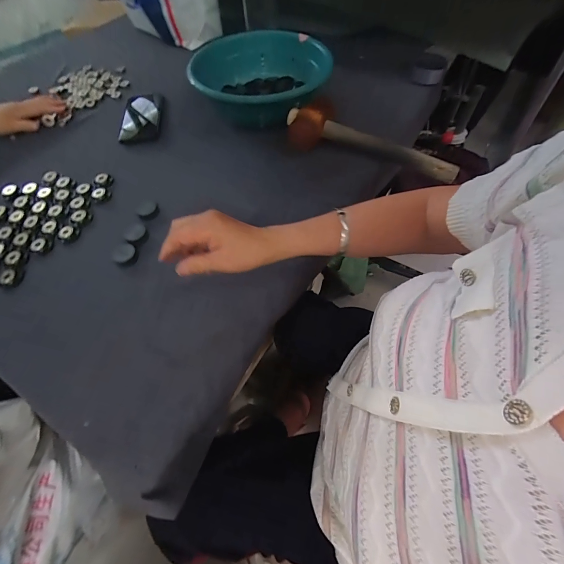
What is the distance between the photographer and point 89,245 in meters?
0.468

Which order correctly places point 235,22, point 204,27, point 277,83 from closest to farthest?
point 277,83
point 204,27
point 235,22

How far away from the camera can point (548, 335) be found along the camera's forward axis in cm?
15.0

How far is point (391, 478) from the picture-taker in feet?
0.695

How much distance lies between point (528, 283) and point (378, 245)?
0.225m

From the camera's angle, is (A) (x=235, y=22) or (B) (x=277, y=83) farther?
(A) (x=235, y=22)

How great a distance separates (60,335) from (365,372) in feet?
1.256

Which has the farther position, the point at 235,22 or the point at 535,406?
the point at 235,22

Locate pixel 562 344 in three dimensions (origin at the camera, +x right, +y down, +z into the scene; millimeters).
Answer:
(131, 29, 143)

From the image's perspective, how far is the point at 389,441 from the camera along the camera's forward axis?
0.737ft

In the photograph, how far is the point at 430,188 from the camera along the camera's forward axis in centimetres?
37.2

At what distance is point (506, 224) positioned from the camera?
0.229 metres

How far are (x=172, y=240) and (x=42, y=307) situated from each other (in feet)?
0.771

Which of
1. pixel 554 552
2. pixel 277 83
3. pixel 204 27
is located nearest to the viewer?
pixel 554 552

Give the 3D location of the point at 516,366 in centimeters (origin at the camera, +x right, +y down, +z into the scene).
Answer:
(11.9, 4.3, 15.6)

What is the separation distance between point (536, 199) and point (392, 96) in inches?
24.82

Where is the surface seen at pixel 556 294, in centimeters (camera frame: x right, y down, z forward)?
(14.2, 0.7, 15.9)

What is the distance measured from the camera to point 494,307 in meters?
0.183

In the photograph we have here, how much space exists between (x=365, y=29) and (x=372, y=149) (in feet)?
1.845

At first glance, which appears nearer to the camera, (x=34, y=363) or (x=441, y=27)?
(x=34, y=363)

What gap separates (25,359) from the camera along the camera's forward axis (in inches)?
14.97

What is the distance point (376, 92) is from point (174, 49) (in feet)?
1.828

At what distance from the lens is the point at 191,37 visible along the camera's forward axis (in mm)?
833
